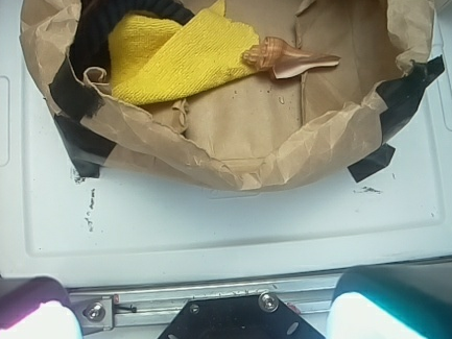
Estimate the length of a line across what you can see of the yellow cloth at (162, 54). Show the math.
True span ≈ 12.9 cm
Opposite edges: (112, 65), (257, 36)
Span in the image = √((257 - 112)² + (65 - 36)²) = 148 px
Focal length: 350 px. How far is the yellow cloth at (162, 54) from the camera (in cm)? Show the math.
Depth = focal length · true span / span in the image = 350 · 12.9 / 148 = 30.5 cm
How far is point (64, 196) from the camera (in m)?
0.299
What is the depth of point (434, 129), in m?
0.299
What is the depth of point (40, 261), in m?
0.295
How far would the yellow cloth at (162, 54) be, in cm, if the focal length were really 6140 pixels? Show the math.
Depth = focal length · true span / span in the image = 6140 · 12.9 / 148 = 535.2 cm
